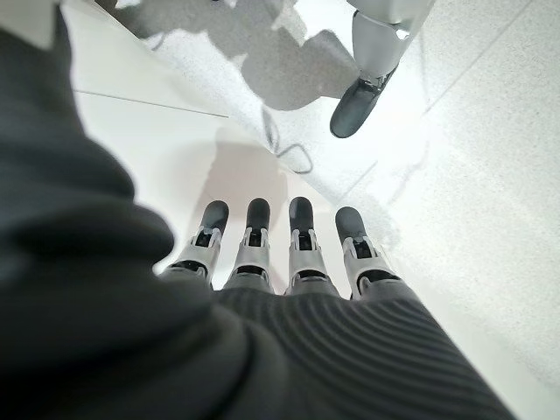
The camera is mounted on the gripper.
### In terms of distance to the camera, which is greater: point x=102, y=56 or point x=394, y=208?
point x=394, y=208

### What's the depth of point x=180, y=17 in this frame? (in centimeters)
55.2 centimeters

### Could you tell me how far apart point x=243, y=206 and point x=235, y=150 really are? (in centimeters)
16.0 centimeters

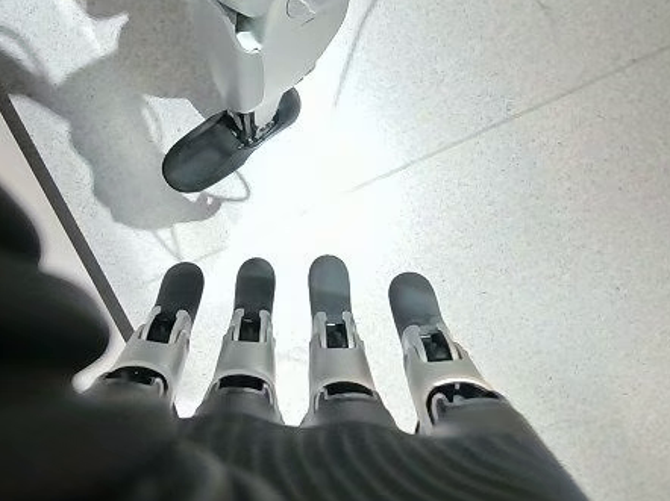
### In terms of distance to the camera, which is greater: point x=143, y=73 or point x=551, y=338?
point x=551, y=338

### What's the depth of point x=605, y=250 in this frame? (in centimeters)
61.8 centimeters

### Could you tell me how far apart point x=138, y=155 and point x=143, y=73 really are? (in centimeters)
8.8 centimeters

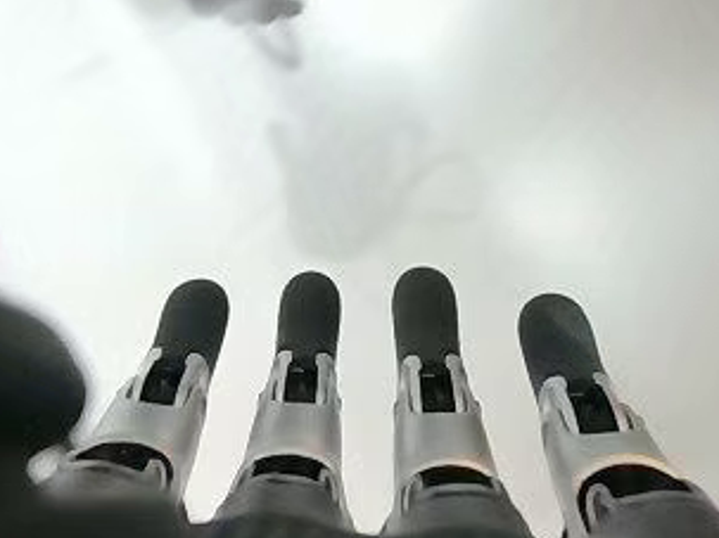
### In terms of distance to the camera, which is greater: point x=544, y=152 or point x=368, y=472?
point x=368, y=472

### What's the depth of point x=136, y=143 in this frame? (in centimeters)
61.5 centimeters

### Could you tell me how far apart point x=309, y=72 and point x=136, y=143 really are? (in centimeters)
16.2 centimeters

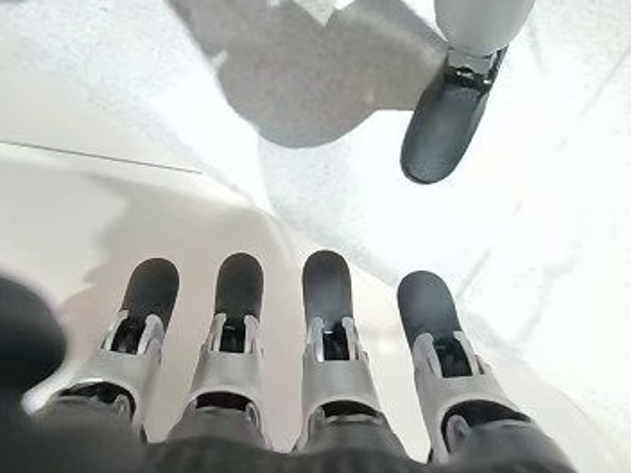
### In terms of distance to the camera, which is greater: point x=486, y=244 or point x=122, y=371?
point x=486, y=244

### What's the depth of point x=346, y=217 in this frame? (in centimeters)
60.2 centimeters

### Could you tell me how far apart point x=526, y=228 and point x=354, y=119 really are? (in centimeters)
21.0 centimeters

